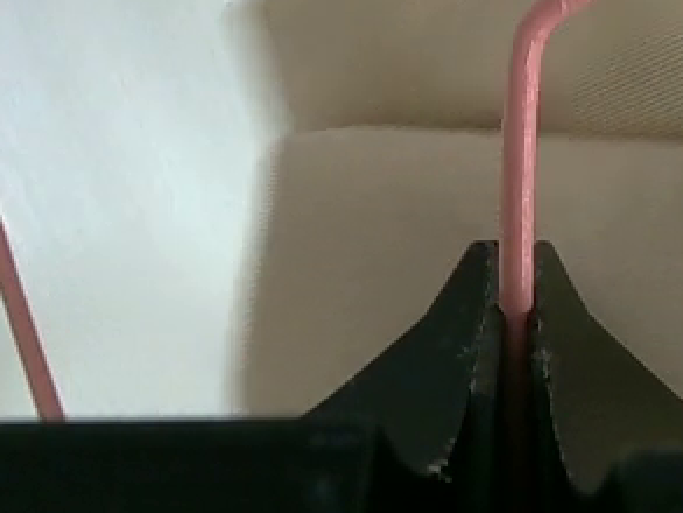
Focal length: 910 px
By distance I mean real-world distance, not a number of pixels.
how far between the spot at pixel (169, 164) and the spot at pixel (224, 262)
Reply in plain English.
That's roughly 57 mm.
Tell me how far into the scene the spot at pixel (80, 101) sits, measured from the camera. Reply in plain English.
Somewhere near 410 mm.
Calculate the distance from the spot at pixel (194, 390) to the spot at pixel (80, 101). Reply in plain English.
That's roughly 146 mm.
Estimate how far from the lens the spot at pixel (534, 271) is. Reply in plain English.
Somewhere near 129 mm.
